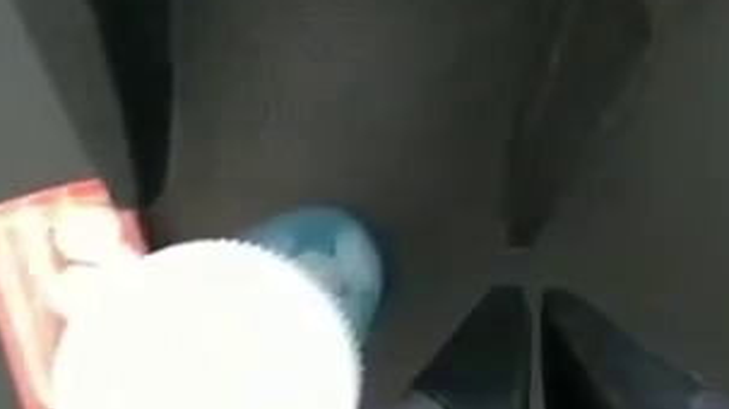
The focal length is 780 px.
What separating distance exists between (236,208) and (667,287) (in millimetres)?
73

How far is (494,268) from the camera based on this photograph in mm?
130

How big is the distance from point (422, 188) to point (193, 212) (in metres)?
0.038

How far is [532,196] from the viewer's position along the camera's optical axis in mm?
110

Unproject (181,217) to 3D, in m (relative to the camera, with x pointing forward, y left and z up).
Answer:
(0.134, 0.030, -0.002)

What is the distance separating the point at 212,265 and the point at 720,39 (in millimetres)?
94

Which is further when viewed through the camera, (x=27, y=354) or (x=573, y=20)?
(x=27, y=354)

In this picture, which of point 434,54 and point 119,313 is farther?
point 434,54

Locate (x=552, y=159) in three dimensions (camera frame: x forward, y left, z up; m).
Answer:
(0.106, -0.026, 0.006)

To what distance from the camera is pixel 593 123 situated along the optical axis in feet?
0.335

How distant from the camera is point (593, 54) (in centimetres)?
9.6

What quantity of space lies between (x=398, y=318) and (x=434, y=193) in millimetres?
22

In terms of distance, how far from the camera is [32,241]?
0.122m

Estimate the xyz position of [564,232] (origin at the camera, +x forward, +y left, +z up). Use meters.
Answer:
(0.128, -0.034, -0.005)

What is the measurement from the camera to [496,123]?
12.8cm

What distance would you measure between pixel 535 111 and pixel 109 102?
5.6 centimetres

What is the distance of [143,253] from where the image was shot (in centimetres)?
12.5

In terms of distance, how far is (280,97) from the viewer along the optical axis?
0.131 m

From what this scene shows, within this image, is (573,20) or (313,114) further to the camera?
(313,114)

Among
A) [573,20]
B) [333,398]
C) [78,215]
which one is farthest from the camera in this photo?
[78,215]

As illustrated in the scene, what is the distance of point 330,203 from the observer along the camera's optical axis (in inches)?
5.17

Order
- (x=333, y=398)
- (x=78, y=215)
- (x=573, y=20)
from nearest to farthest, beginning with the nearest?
(x=333, y=398)
(x=573, y=20)
(x=78, y=215)
